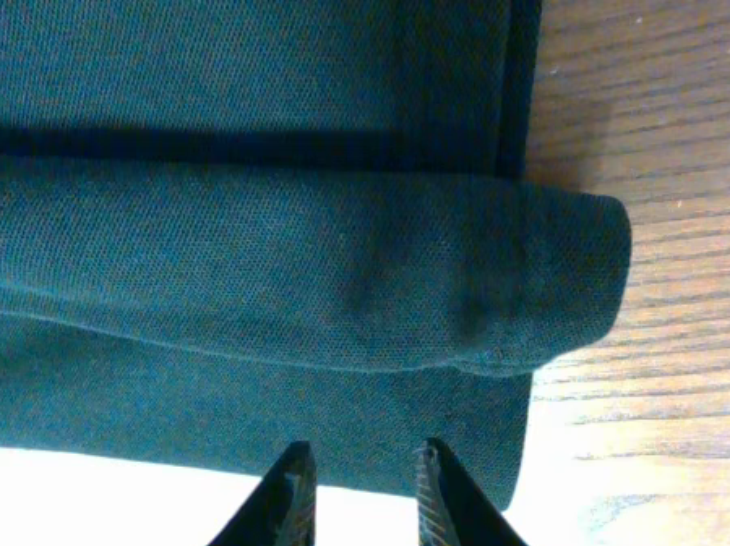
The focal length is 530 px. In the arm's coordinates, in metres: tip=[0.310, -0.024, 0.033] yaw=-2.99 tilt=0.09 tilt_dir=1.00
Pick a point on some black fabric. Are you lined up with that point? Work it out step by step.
Black fabric: at (205, 261)
Spot straight below the gripper: (377, 337)
Error right in the picture ≈ -0.034 m
Error up in the picture ≈ 0.031 m
Picture right, in the arm's axes = (cos(yaw), sin(yaw)) = (cos(-2.99), sin(-2.99)) = (-0.989, -0.151)
Picture up, in the arm's axes = (-sin(yaw), cos(yaw)) = (0.151, -0.989)
Move = error right × picture right + error up × picture up = -0.034 × (-0.989, -0.151) + 0.031 × (0.151, -0.989) = (0.038, -0.026) m
Goal = tip + move = (0.310, -0.024) + (0.038, -0.026) = (0.348, -0.050) m
Distance to move = √(0.038² + (-0.026)²) = 0.046 m
Lined up (within 0.02 m)? 0.046 ≥ 0.02, so no
